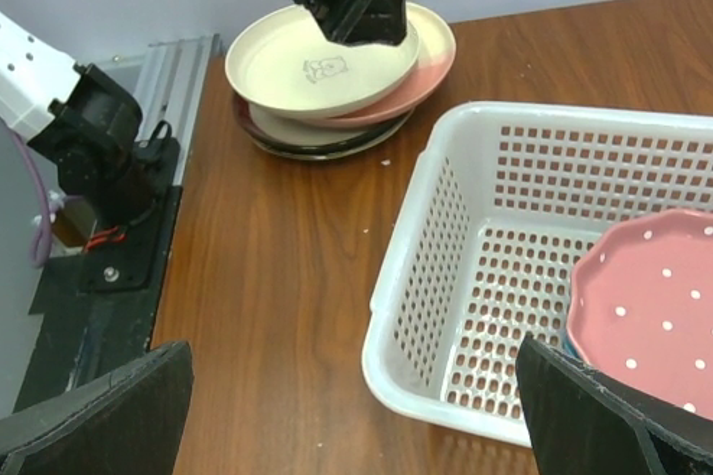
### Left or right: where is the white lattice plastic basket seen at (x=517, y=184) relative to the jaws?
right

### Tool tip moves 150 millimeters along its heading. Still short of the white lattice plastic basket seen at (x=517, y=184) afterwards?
yes

